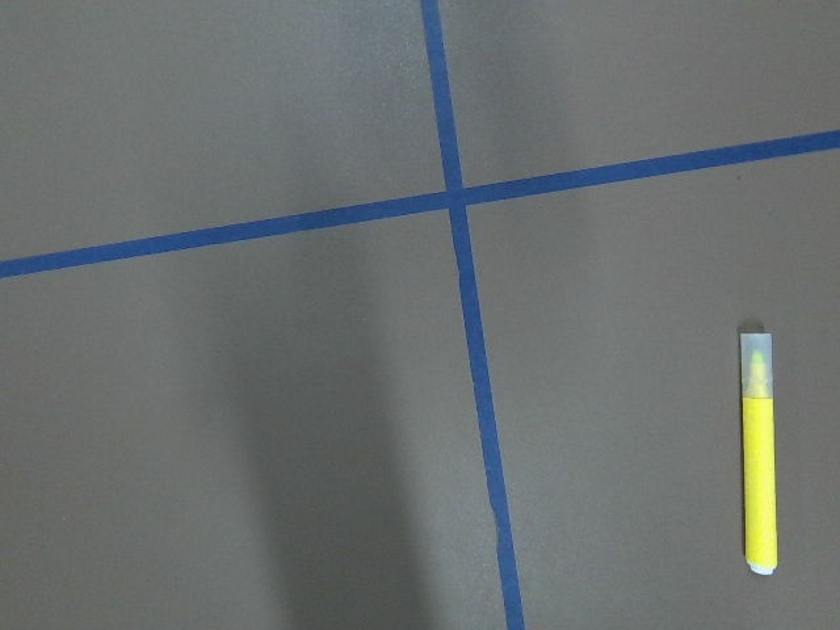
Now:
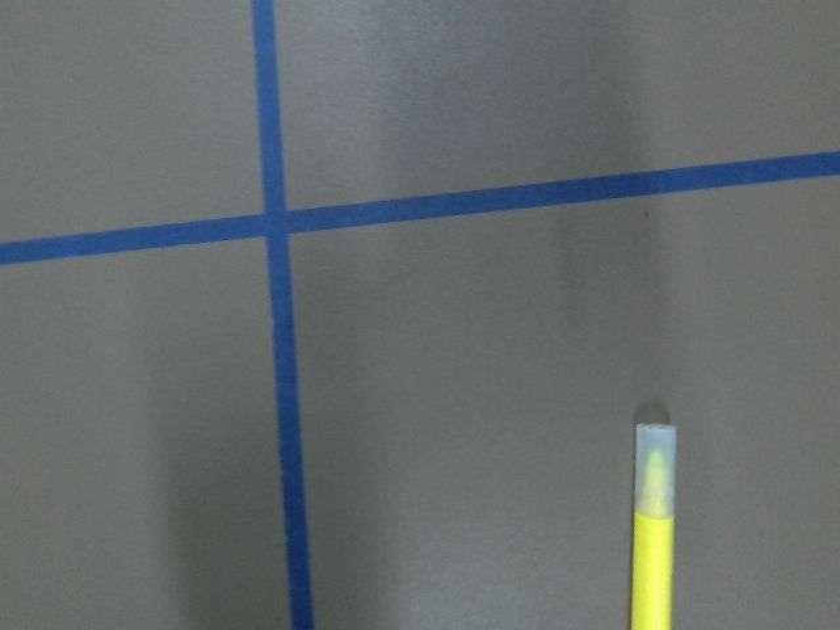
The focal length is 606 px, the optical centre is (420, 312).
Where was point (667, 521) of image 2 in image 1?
[768, 401]
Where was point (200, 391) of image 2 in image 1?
[404, 329]
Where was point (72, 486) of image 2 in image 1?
[309, 408]
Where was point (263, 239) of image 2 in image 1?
[446, 210]
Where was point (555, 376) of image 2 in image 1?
[677, 300]
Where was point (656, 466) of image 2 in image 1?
[758, 362]
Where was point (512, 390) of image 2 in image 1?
[645, 313]
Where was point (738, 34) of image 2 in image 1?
[803, 34]
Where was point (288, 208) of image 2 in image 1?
[464, 185]
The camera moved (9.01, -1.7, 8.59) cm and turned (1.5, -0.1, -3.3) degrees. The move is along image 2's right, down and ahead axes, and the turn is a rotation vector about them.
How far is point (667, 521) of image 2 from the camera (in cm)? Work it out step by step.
Same point in image 1: (768, 401)
Lens distortion: small
With the camera's turn undone = (768, 401) rotated by (-1.5, 0.1, 3.3) degrees = (765, 437)
Shift in x = 765 - 667 = 98 px
Pixels from centre = 765 - 420 = 345 px
Depth = (focal length × move right - pixels from centre × move ahead) / shift = (606 × 9.01 - 345 × 8.59) / 98 = (5460.06 - 2963.55) / 98 = 2496.51 / 98 = 25.5 cm
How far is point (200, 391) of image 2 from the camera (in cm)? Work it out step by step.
Same point in image 1: (404, 329)
Lens distortion: small
With the camera's turn undone = (404, 329) rotated by (-1.5, 0.1, 3.3) degrees = (404, 344)
Shift in x = 404 - 200 = 204 px
Pixels from centre = 404 - 420 = -16 px
Depth = (focal length × move right - pixels from centre × move ahead) / shift = (606 × 9.01 - (-16) × 8.59) / 204 = (5460.06 - (-137.44)) / 204 = 5597.5 / 204 = 27.4 cm
